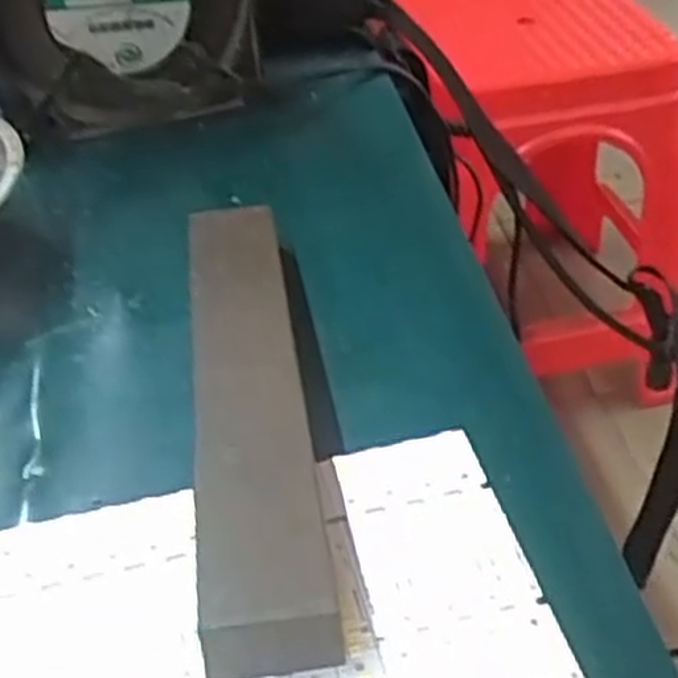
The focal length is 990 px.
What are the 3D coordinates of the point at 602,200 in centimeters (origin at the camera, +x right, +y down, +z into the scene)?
(39.1, -20.7, 147.1)

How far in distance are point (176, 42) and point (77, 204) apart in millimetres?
86

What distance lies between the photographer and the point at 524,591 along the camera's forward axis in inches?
10.01

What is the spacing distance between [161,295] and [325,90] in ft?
0.518

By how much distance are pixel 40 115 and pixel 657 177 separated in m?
0.847

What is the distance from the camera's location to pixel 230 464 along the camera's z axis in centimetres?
26.2

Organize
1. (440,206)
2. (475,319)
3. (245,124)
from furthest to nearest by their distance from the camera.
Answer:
(245,124)
(440,206)
(475,319)

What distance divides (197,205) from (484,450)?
172 millimetres

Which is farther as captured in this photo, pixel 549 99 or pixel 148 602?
pixel 549 99

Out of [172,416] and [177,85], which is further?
[177,85]

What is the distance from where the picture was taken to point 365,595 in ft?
0.838

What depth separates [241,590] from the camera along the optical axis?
9.02 inches

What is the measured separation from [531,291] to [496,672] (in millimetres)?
925

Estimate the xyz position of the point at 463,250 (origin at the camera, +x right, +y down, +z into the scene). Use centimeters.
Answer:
(4.7, -3.4, 37.4)

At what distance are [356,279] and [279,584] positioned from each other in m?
0.156

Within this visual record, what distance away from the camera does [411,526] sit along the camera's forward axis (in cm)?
27.3

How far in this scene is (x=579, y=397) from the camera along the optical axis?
1.320m

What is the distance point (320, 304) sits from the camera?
353 millimetres

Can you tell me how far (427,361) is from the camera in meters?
0.334

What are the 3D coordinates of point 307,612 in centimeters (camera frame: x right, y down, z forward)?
(-0.7, 6.1, 22.6)

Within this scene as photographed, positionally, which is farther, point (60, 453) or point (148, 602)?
point (60, 453)

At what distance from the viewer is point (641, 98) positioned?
3.431ft

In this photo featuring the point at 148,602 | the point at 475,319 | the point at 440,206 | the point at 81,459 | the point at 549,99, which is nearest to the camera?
the point at 148,602
